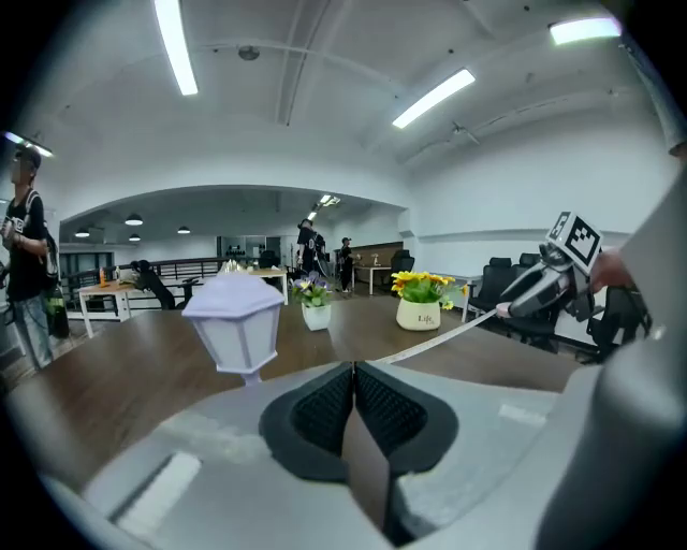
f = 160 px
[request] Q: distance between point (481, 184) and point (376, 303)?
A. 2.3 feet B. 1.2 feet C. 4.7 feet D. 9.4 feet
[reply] D
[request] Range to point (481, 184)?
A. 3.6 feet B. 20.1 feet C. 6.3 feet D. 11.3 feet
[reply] C
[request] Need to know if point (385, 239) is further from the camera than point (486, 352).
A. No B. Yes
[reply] B
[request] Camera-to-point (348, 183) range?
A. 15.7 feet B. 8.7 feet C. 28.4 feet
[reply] B
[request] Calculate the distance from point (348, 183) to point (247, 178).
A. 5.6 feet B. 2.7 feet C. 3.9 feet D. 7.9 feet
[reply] A
